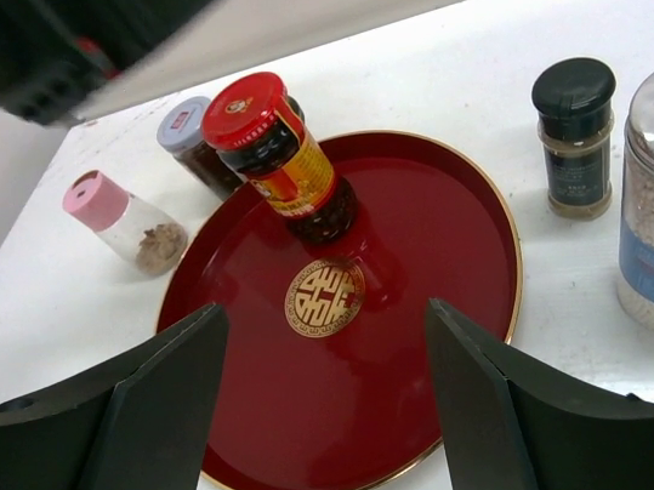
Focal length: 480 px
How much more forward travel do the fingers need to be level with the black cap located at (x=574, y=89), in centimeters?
14.6
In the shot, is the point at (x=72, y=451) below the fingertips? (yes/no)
yes
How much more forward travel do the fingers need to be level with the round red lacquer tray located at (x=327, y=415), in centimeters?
4.1
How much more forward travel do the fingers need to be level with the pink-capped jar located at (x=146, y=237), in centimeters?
22.4
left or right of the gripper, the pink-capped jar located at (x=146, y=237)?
left
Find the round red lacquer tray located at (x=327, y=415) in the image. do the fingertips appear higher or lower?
higher
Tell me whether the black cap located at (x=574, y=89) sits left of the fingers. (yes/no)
no
